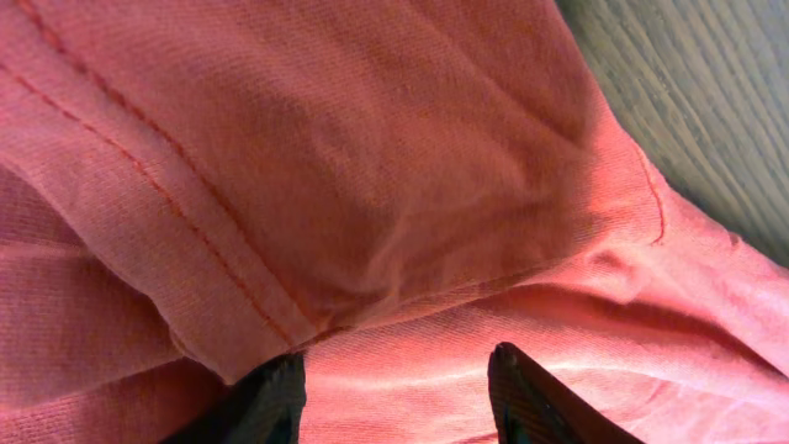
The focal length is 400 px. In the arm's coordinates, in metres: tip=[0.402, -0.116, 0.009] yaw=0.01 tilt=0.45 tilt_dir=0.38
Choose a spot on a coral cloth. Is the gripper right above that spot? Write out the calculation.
Coral cloth: at (349, 173)
Where the gripper would land: (370, 331)
Gap right in the image ≈ -0.005 m
Gap up in the image ≈ 0.044 m
Image right, in the arm's axes = (cos(yaw), sin(yaw)) = (cos(0.01), sin(0.01)) = (1.000, 0.010)
Image up, in the arm's axes = (-sin(yaw), cos(yaw)) = (-0.010, 1.000)
Move = gap right · image right + gap up · image up = -0.005 · (1.000, 0.010) + 0.044 · (-0.010, 1.000) = (-0.005, 0.044) m
New position = tip + move = (0.402, -0.116) + (-0.005, 0.044) = (0.397, -0.072) m
Distance to move = √((-0.005)² + 0.044²) = 0.044 m
Lined up (within 0.02 m)? 0.044 ≥ 0.02, so no
